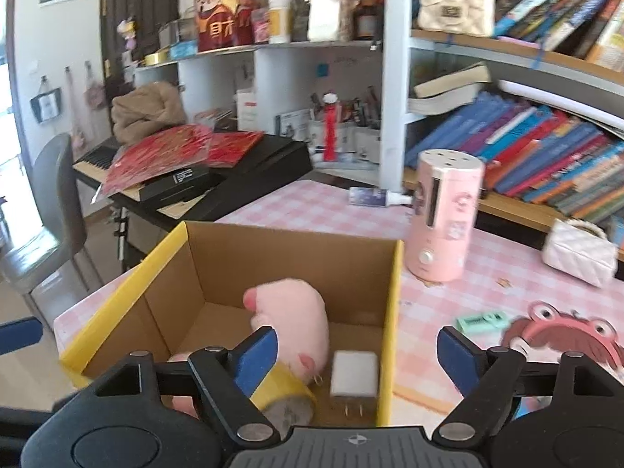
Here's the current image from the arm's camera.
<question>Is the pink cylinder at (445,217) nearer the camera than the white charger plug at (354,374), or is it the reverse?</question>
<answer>The white charger plug</answer>
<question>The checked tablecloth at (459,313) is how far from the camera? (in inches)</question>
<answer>16 in</answer>
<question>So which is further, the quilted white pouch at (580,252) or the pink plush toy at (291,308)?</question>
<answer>The quilted white pouch</answer>
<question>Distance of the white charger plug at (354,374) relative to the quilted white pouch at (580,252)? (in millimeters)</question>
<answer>377 mm</answer>
